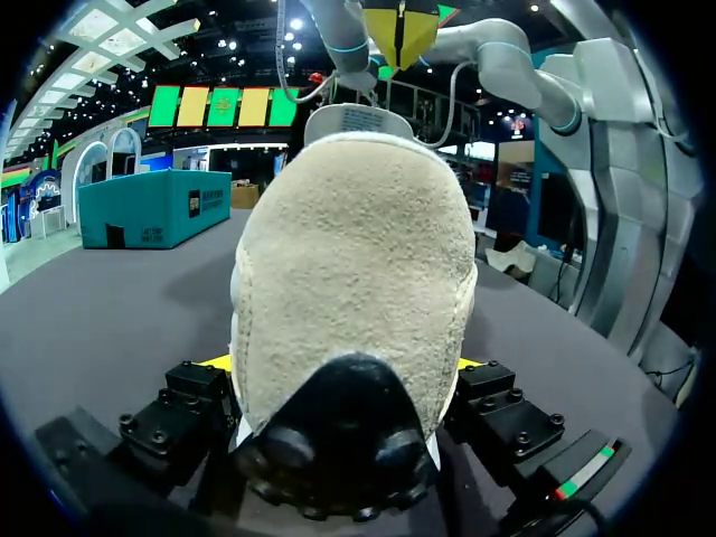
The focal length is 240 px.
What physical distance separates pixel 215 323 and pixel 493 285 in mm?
361

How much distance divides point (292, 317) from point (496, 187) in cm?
426.2

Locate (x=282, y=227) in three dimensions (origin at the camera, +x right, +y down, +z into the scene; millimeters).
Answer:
(-17, -10, 57)

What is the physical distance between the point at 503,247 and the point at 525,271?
1397mm

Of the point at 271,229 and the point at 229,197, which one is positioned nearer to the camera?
the point at 271,229

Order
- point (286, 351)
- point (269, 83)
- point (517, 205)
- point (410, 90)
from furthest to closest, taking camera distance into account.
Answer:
1. point (269, 83)
2. point (517, 205)
3. point (410, 90)
4. point (286, 351)

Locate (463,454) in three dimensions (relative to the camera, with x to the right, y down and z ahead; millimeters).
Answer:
(57, 95, 81)

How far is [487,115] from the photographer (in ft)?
10.13

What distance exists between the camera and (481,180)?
3327 mm

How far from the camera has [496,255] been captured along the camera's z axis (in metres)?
1.99

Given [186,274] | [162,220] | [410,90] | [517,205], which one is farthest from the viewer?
[517,205]

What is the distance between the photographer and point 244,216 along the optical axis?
69.0 centimetres

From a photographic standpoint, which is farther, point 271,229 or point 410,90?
point 410,90

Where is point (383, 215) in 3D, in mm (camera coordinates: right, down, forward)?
(8, -13, 56)

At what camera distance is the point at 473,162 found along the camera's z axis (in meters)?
2.45

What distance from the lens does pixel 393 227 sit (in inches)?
2.21

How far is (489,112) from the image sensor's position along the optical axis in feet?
10.03

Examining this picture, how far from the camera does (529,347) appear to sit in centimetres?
16.6

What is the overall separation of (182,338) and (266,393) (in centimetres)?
14.3

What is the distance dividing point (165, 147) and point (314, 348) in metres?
6.21

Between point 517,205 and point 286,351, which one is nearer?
point 286,351

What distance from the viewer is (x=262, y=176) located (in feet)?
13.56

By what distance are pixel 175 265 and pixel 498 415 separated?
1.200ft
